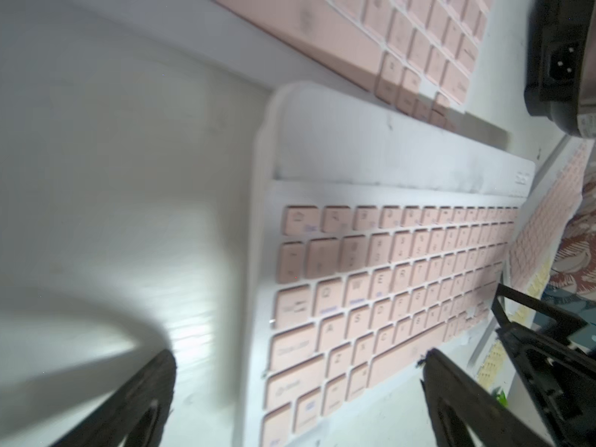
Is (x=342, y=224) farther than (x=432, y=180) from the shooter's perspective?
No

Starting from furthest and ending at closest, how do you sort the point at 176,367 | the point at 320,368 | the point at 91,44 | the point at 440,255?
the point at 440,255 > the point at 320,368 > the point at 176,367 > the point at 91,44

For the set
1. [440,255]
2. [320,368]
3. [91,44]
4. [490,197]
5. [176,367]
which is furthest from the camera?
[490,197]

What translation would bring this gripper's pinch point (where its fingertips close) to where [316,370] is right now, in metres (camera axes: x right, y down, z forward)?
(0.008, 0.013, 0.018)

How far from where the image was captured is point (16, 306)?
0.226 ft

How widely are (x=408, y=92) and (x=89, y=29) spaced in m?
0.131

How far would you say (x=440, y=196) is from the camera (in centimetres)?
13.6

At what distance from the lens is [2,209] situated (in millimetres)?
63

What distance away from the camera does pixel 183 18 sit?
71 mm

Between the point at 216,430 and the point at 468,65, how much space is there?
0.768 ft

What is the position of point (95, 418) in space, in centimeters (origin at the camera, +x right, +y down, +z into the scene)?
(-5.1, 4.6, 6.4)

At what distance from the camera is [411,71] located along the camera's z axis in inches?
4.99

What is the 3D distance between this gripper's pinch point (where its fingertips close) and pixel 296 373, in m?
0.015

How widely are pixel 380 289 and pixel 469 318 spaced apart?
0.155 m

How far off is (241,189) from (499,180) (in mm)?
187

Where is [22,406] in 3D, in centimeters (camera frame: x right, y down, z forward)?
(-8.2, 5.1, 7.5)

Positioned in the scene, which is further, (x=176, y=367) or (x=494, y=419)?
(x=176, y=367)

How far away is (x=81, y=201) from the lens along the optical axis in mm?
71

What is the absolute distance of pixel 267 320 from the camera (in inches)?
3.57

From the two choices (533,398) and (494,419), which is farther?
(533,398)

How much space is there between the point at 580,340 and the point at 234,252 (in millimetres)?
302

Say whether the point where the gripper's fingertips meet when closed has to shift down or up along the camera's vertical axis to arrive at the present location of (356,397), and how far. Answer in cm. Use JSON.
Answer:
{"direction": "down", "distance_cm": 4.3}

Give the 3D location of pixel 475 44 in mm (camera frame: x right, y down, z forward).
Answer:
(110, -103, 153)

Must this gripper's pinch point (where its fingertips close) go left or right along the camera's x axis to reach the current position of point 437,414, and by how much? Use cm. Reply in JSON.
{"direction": "right", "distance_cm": 4.8}

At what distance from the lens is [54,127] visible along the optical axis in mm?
64

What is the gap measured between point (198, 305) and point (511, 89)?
0.269m

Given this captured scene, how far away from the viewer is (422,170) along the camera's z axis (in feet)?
0.394
